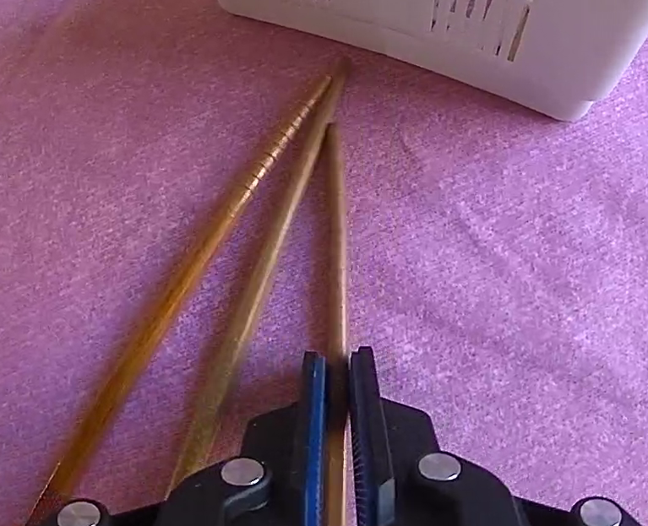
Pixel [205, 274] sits 14 cm from the camera.
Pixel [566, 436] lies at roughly 12 cm from the camera.
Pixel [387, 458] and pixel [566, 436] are 6 cm apart.
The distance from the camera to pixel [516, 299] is 13 cm.
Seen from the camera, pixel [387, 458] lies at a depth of 9 cm.
